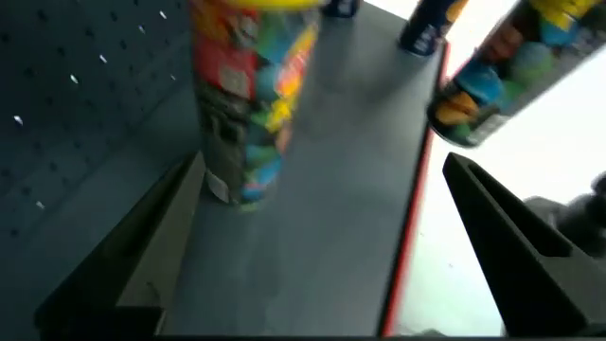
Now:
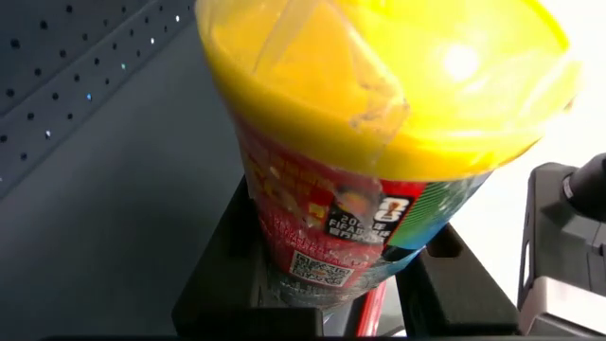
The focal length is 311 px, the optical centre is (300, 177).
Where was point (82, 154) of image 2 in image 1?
[120, 180]
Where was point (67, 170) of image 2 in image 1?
[106, 196]
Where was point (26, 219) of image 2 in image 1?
[68, 244]
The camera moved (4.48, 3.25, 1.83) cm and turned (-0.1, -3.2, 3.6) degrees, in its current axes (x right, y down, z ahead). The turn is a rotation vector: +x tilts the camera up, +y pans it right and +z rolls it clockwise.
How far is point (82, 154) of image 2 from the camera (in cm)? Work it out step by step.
Match in image 1: (120, 180)
Lens distortion: small
With the camera's turn undone = (120, 180) rotated by (0.1, 3.2, -3.6) degrees = (143, 190)
Shift in x = 143 − 82 = 61 px
Pixels from centre = 143 − 300 = -157 px
Depth = (focal length × move right − pixels from centre × move ahead) / shift = (311 × 4.48 − (-157) × 1.83) / 61 = (1393.28 − (-287.31)) / 61 = 1680.59 / 61 = 27.6 cm
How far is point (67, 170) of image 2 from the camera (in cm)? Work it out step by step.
Match in image 1: (106, 196)
Lens distortion: small
With the camera's turn undone = (106, 196) rotated by (0.1, 3.2, -3.6) degrees = (131, 206)
Shift in x = 131 − 67 = 64 px
Pixels from centre = 131 − 300 = -169 px
Depth = (focal length × move right − pixels from centre × move ahead) / shift = (311 × 4.48 − (-169) × 1.83) / 64 = (1393.28 − (-309.27)) / 64 = 1702.55 / 64 = 26.6 cm
